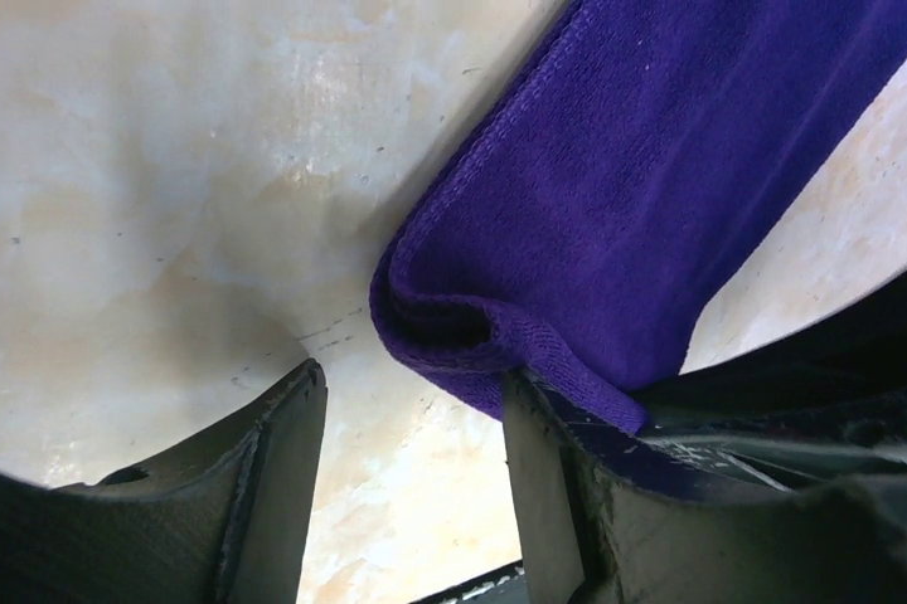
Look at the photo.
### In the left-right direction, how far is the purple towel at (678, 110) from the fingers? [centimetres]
The side-to-side move that centers the gripper on the purple towel is 8.2 centimetres right.

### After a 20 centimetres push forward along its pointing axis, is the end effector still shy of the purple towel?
No

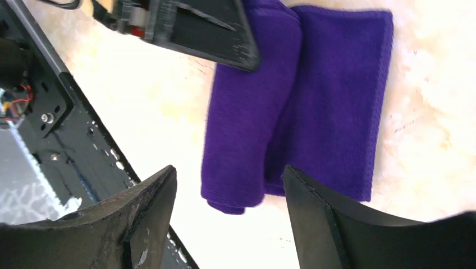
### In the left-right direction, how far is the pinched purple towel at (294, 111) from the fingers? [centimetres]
The side-to-side move that centers the gripper on the pinched purple towel is 5.2 centimetres right.

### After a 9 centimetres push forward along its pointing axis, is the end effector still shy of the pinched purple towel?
No

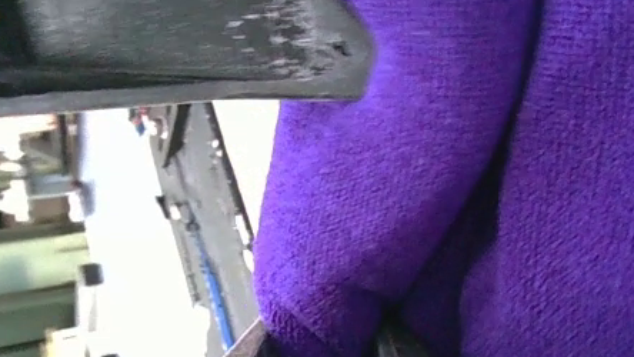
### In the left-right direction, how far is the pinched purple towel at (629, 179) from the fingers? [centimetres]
The side-to-side move that centers the gripper on the pinched purple towel is 4.5 centimetres right.

